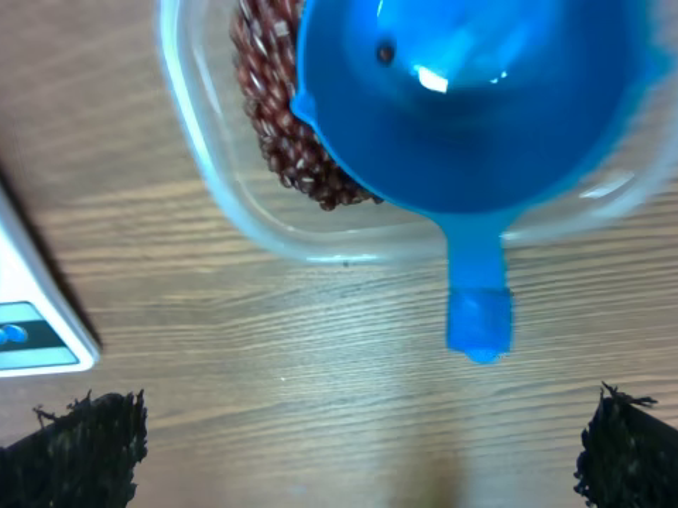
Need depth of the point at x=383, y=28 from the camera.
Depth: 16.5 cm.
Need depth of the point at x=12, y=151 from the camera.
Depth: 24.8 cm.
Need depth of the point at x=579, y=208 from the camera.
Depth: 21.7 cm.
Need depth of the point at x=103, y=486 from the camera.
Depth: 8.5 cm.
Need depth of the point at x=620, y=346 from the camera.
Depth: 25.8 cm.
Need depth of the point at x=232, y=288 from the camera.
Depth: 27.4 cm.
